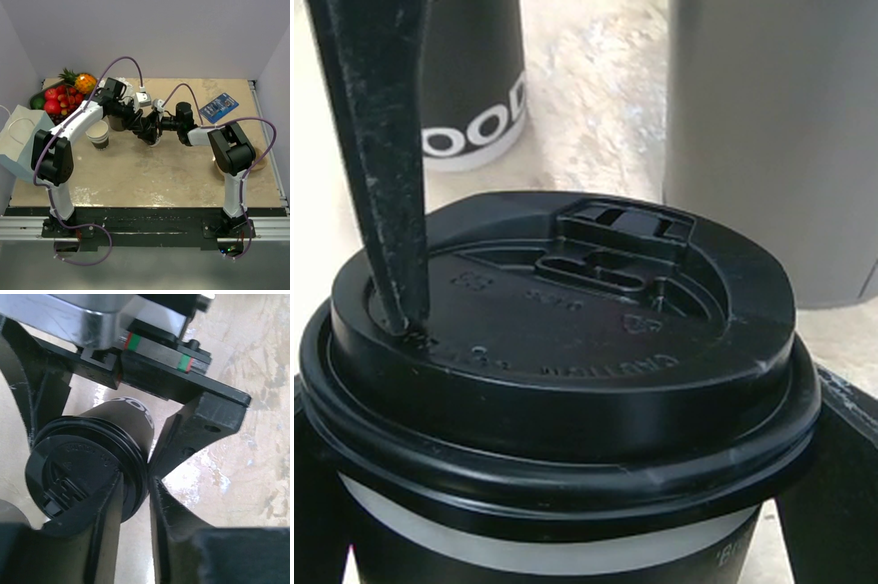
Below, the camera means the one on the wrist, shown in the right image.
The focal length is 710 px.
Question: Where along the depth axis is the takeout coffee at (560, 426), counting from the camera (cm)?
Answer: The takeout coffee at (560, 426) sits about 8.9 cm away.

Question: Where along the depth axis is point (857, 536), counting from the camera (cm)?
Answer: Point (857, 536) sits about 10.0 cm away.

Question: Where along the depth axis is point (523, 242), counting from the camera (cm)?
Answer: Point (523, 242) sits about 14.1 cm away.

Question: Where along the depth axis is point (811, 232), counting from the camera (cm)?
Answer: Point (811, 232) sits about 22.3 cm away.

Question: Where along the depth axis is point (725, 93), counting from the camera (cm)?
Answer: Point (725, 93) sits about 20.2 cm away.

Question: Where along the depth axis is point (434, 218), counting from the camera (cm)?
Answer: Point (434, 218) sits about 14.0 cm away.

